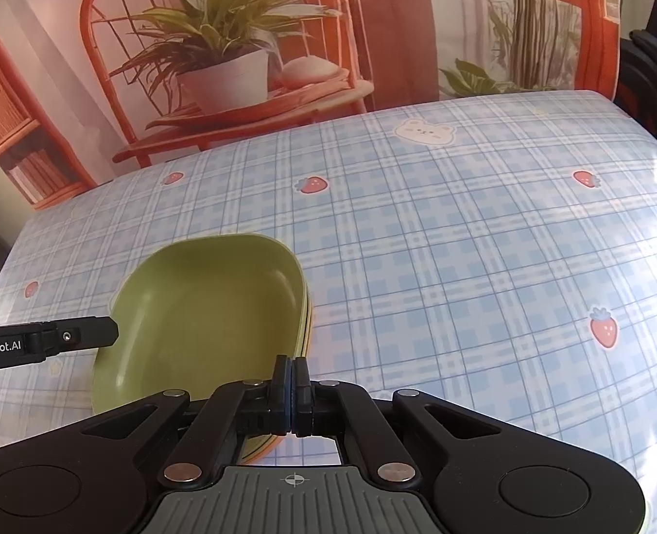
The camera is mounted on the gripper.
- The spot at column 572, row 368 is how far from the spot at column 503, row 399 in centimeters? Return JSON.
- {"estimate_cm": 5.4}
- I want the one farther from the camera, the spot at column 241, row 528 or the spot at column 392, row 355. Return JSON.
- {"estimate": "spot at column 392, row 355"}
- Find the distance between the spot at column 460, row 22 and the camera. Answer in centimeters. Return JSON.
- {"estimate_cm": 44.2}
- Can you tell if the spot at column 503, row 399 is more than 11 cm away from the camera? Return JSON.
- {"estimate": true}
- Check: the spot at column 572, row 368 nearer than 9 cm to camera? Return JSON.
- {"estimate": false}
